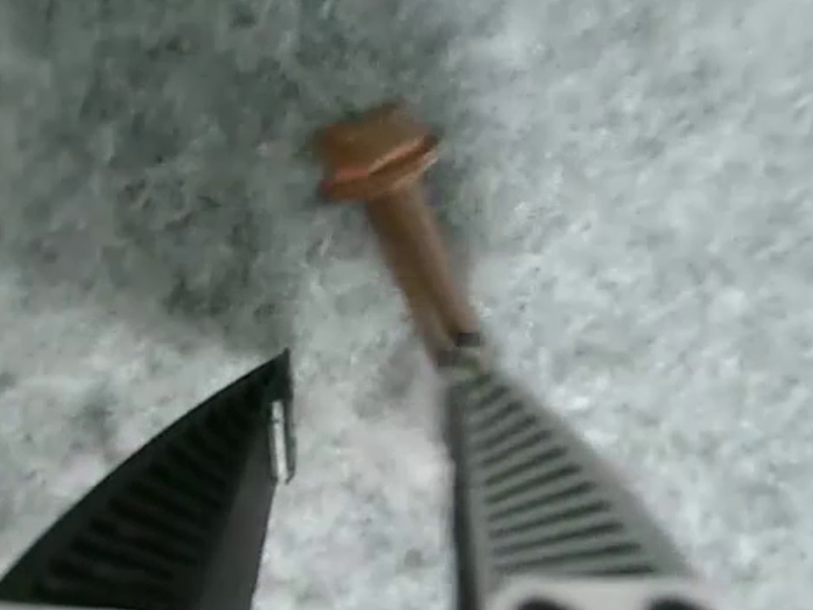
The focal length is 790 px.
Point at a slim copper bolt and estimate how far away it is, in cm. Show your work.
Position in the image: (377, 154)
Edges: (367, 114), (415, 323)
Size in pixels = √((415 − 367)² + (323 − 114)²) = 214 px
True size ≈ 3.7 cm
Depth = focal length × true size / size in pixels = 790 × 3.7 / 214 = 13.7 cm
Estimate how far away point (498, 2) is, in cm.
13.4
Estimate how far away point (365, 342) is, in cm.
13.9
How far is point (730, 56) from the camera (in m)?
0.144
